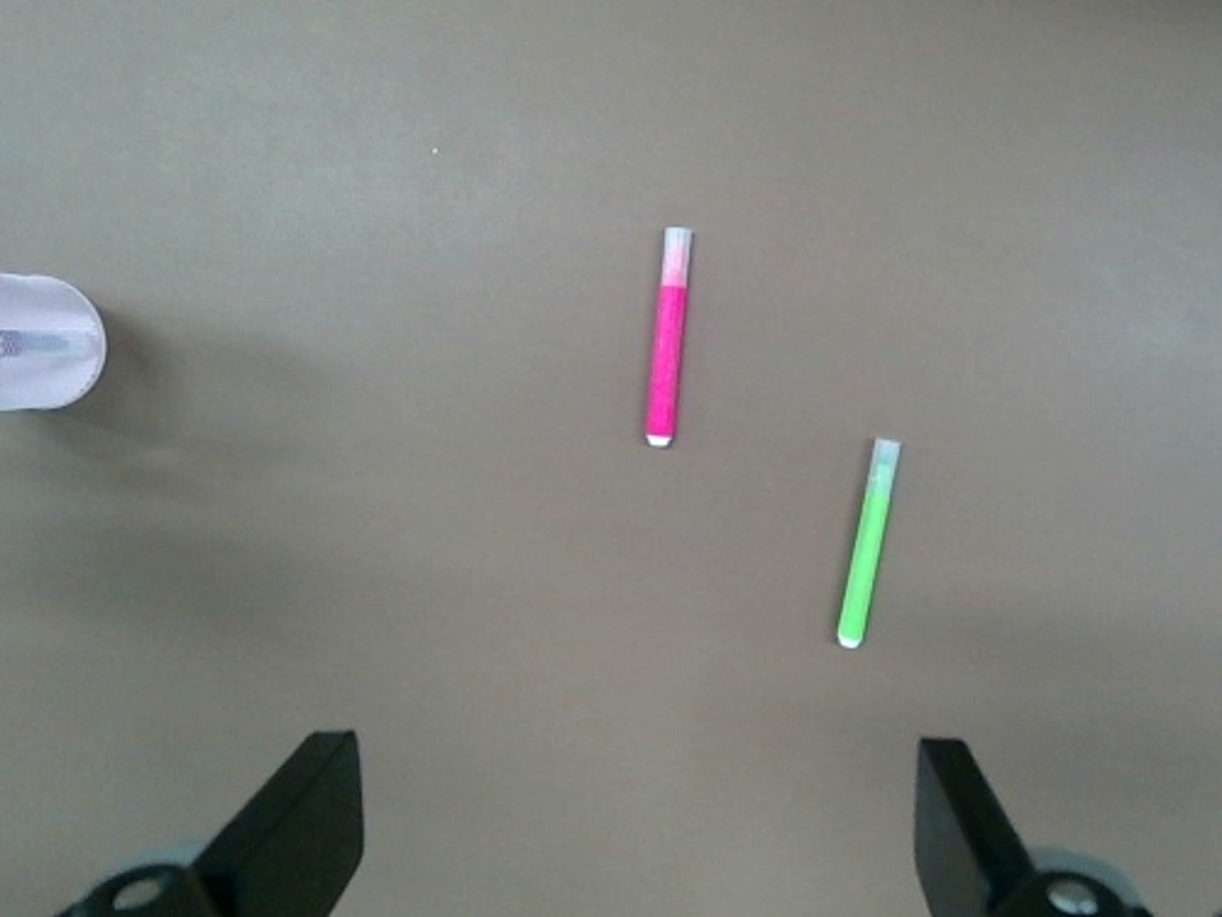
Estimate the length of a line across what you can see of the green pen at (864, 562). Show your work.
Actual span ≈ 13.2 cm
Opposite edges: (847, 647), (890, 441)
Span in the image = √((890 - 847)² + (647 - 441)²) = 210 px
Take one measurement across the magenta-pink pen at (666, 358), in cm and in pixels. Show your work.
Actual span ≈ 13.4 cm
Opposite edges: (659, 446), (678, 227)
Span in the image = √((678 - 659)² + (446 - 227)²) = 220 px
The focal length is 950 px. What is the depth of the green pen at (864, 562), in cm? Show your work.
Depth = focal length · actual span / span in the image = 950 · 13.2 / 210 = 59.7 cm
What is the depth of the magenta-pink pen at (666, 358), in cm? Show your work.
Depth = focal length · actual span / span in the image = 950 · 13.4 / 220 = 57.9 cm
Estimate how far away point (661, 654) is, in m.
0.601
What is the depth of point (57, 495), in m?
0.588
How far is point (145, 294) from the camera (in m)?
0.580
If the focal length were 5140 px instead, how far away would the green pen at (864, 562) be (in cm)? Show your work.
Depth = focal length · actual span / span in the image = 5140 · 13.2 / 210 = 323.1 cm
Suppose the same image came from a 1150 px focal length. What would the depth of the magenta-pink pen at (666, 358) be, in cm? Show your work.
Depth = focal length · actual span / span in the image = 1150 · 13.4 / 220 = 70.0 cm
